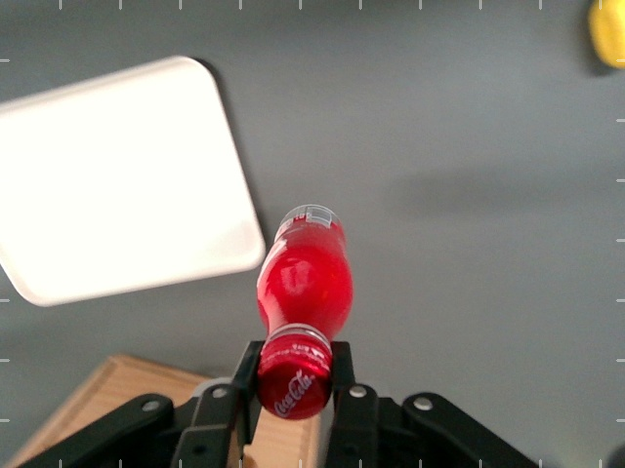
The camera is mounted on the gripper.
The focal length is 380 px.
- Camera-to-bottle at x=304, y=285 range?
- 6.6 in from the camera.
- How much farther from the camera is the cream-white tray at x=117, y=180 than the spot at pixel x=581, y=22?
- 3.4 in farther.
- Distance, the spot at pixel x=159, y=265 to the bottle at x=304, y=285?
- Just about 15.9 in.
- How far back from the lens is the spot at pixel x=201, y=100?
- It's about 17.0 in away.
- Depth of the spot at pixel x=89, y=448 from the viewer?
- It's 3.3 in away.
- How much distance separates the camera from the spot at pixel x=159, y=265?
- The spot at pixel x=159, y=265 sits about 20.2 in away.
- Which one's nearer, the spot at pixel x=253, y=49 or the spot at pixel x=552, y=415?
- Closer: the spot at pixel x=253, y=49
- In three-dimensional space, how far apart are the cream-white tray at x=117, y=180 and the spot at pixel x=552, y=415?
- About 28.1 in apart.
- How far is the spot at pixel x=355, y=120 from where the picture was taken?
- It's roughly 17.1 in from the lens.
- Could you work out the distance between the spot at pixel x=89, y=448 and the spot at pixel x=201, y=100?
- Somewhere around 16.2 in.
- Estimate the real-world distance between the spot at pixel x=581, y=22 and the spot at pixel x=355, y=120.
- It comes to 9.9 in.
